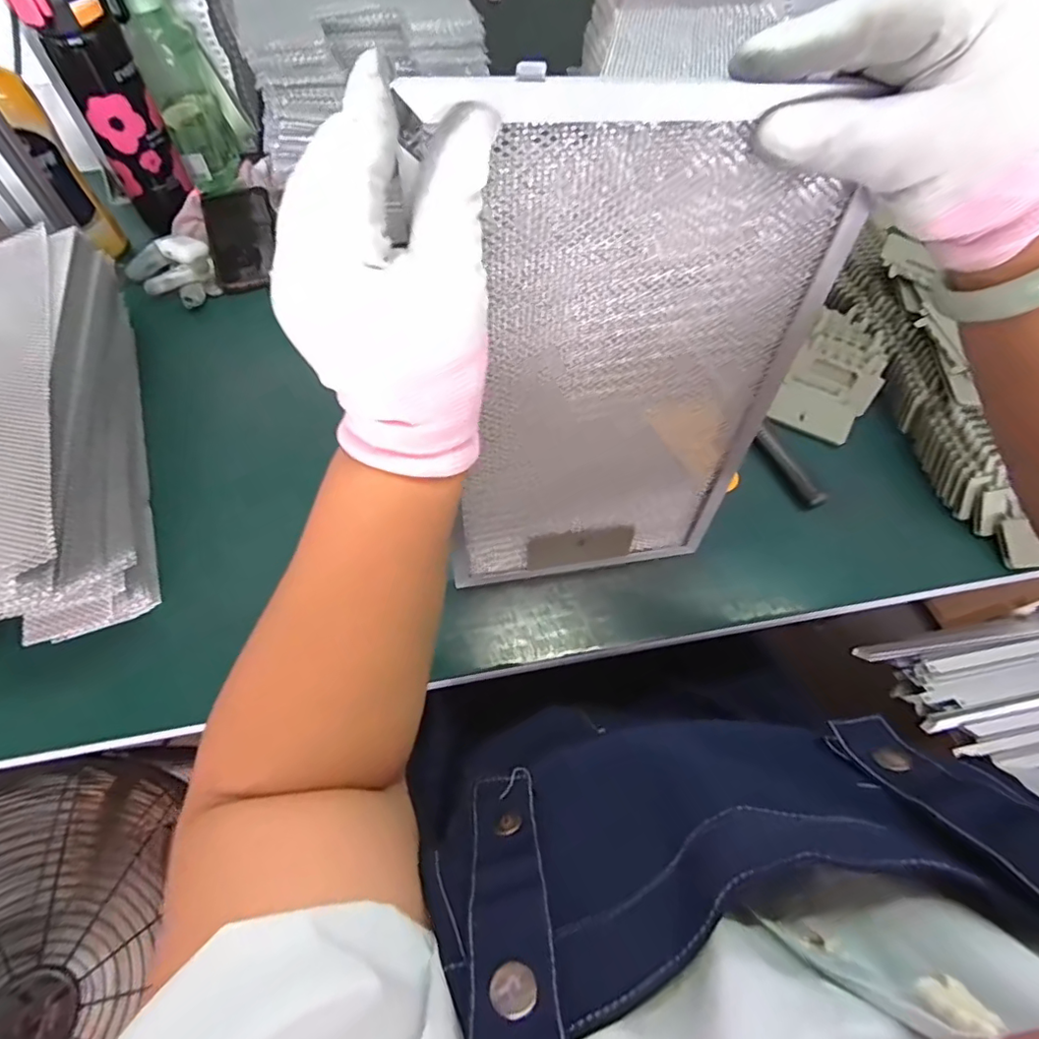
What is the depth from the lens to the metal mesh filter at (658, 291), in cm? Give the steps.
Edge pixels: (527, 62), (527, 579)
Actual size across the line of sight: about 30.8 cm
Size in pixels = 579 - 62 = 517 px
Focal length: about 560 px
Distance from the camera = focal length * actual size / size in pixels = 560 * 30.8 / 517 = 33.4 cm
